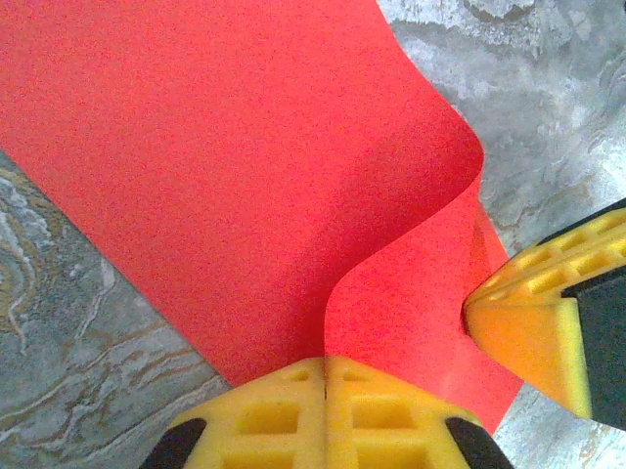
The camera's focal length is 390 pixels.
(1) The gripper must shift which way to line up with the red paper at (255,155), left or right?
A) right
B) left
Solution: B
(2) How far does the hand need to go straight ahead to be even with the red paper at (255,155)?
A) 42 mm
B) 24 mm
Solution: B
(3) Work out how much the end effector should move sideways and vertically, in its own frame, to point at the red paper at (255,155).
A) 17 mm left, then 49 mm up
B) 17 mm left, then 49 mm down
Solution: A
